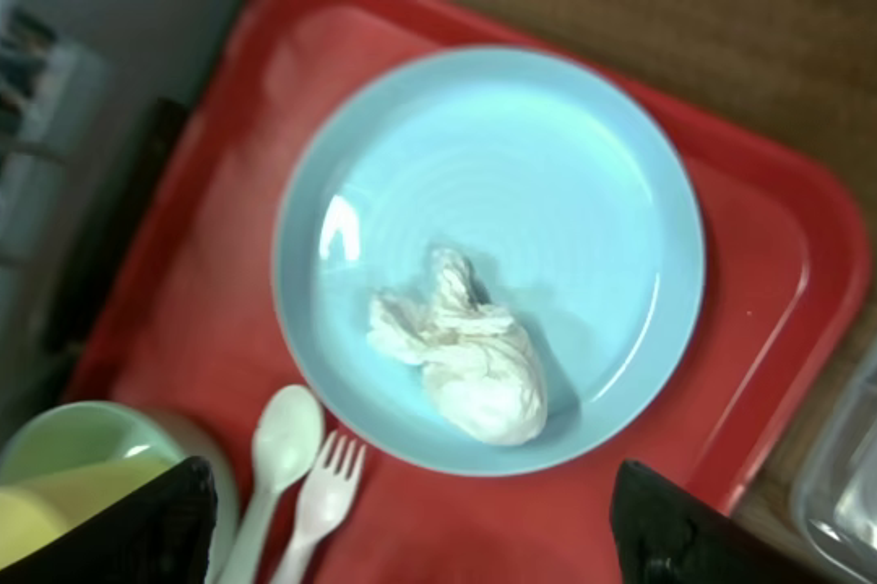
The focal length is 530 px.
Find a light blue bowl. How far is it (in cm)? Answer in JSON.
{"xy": [491, 156], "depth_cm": 24.4}
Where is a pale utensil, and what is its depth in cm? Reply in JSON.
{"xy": [328, 487], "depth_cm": 25.5}
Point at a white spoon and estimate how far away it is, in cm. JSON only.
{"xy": [289, 432], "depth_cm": 25.7}
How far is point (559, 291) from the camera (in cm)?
23.6
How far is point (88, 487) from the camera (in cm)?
21.7
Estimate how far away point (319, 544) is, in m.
0.262
